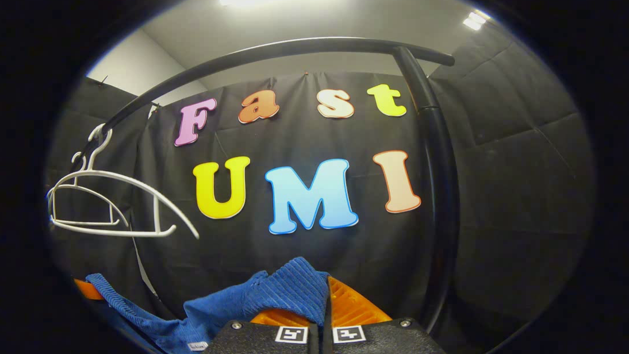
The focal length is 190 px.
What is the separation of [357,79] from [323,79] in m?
0.20

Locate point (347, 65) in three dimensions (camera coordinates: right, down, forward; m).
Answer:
(0.407, -1.670, 1.973)

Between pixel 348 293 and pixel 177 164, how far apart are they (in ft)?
3.72

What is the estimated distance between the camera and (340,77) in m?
1.00

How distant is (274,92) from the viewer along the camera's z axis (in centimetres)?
99.6

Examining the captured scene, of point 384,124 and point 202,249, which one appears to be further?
point 384,124

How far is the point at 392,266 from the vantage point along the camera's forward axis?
0.71 meters

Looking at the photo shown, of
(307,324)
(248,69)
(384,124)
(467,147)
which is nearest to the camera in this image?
(307,324)

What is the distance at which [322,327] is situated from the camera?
70 millimetres

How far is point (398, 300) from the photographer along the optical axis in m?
0.66

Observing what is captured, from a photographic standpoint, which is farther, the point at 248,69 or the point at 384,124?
the point at 248,69

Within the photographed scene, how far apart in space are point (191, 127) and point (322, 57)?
1993 millimetres

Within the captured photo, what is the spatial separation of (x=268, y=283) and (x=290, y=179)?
2.400 feet

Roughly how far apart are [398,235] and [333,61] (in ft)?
7.85

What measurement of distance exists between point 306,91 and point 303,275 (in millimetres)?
1070

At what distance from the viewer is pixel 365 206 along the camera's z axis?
0.78 meters

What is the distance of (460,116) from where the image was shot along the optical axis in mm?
592

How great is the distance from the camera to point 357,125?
2.949 ft

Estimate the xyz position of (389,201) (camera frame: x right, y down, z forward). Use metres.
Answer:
(0.345, 0.123, 0.792)

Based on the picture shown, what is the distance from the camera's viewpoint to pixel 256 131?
920 mm

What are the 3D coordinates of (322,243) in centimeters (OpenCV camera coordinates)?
(3.2, 31.7, 73.3)

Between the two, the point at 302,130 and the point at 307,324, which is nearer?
the point at 307,324

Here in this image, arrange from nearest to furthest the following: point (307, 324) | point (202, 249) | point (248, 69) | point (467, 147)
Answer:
point (307, 324)
point (467, 147)
point (202, 249)
point (248, 69)
